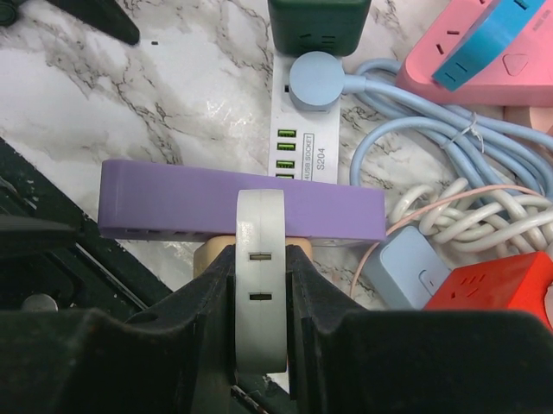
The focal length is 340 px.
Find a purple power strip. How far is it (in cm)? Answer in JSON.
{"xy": [150, 202], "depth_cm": 15.4}
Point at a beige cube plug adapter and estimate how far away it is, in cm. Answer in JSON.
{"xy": [206, 254], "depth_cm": 17.1}
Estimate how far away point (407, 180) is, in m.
0.262
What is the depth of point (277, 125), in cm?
23.7
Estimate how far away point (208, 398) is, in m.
0.076
